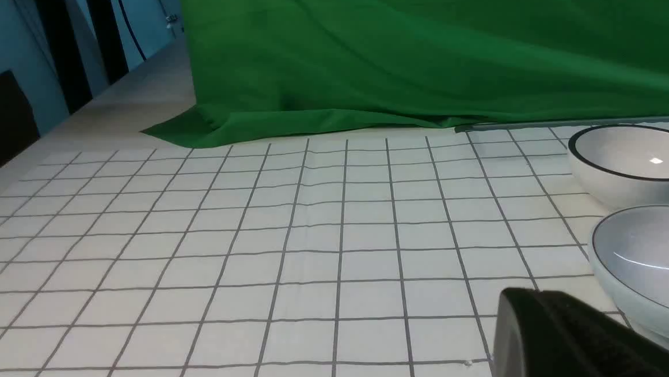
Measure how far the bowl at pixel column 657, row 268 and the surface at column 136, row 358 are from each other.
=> approx 36.9 cm
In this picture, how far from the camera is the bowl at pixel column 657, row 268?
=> I'd say 37.8 cm.
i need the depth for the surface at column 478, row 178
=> Roughly 51.7 cm.
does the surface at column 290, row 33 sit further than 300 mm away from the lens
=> Yes.
